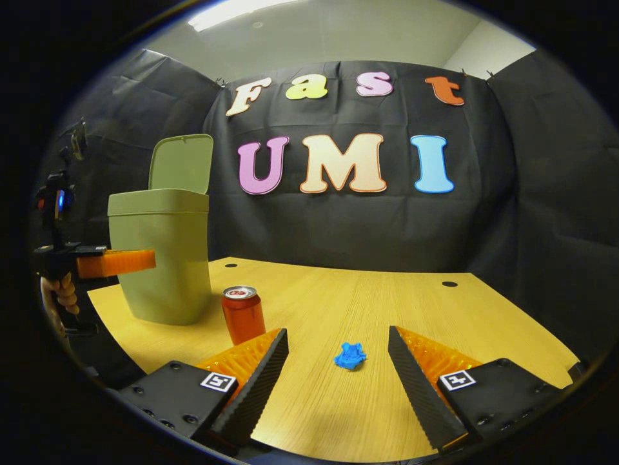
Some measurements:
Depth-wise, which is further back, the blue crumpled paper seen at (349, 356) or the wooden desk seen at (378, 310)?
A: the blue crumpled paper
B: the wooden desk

B

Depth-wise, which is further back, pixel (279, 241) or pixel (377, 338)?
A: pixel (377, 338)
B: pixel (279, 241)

B

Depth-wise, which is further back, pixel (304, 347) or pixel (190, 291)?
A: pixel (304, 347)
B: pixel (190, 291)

B

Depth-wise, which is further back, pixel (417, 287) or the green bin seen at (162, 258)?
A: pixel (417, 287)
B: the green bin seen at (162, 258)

A

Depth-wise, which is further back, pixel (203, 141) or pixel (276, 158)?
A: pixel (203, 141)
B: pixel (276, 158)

B

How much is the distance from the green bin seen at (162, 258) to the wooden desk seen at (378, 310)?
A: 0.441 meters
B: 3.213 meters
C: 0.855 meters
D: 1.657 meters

A

